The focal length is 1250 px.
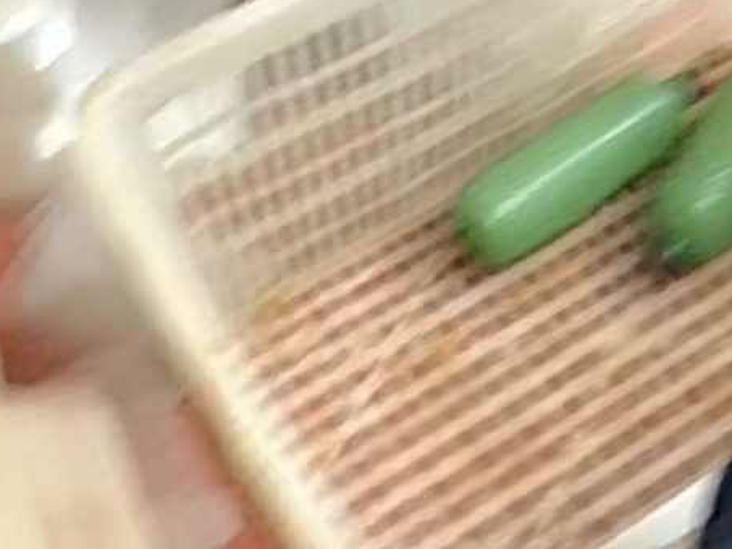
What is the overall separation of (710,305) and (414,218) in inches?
9.51

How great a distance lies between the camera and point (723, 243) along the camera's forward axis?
0.975m

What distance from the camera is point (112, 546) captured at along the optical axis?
916 mm

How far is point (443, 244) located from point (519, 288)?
75 mm

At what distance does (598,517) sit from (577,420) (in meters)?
0.077

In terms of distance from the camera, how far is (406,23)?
2.710ft

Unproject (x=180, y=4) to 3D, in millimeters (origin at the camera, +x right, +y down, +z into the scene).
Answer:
(-172, -250, 1142)

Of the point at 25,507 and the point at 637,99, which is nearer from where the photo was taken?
the point at 25,507

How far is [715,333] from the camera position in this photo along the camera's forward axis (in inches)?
37.37

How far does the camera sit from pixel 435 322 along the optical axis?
98.6 centimetres

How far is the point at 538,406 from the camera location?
936 millimetres

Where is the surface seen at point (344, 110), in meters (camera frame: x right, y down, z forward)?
(-0.015, -0.114, 0.859)

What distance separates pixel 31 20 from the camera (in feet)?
2.856

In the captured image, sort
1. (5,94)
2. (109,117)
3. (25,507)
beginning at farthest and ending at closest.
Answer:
(5,94) → (25,507) → (109,117)

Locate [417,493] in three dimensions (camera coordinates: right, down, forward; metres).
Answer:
(0.038, 0.158, 0.909)

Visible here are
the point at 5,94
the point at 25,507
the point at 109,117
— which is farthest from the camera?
the point at 5,94

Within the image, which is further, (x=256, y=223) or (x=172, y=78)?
(x=256, y=223)

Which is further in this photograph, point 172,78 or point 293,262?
point 293,262

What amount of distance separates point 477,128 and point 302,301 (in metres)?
0.195

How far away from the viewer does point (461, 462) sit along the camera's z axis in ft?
3.015

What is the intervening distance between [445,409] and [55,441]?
0.985 feet

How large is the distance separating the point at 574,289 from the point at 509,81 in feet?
0.565

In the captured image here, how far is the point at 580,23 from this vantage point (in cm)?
96.8
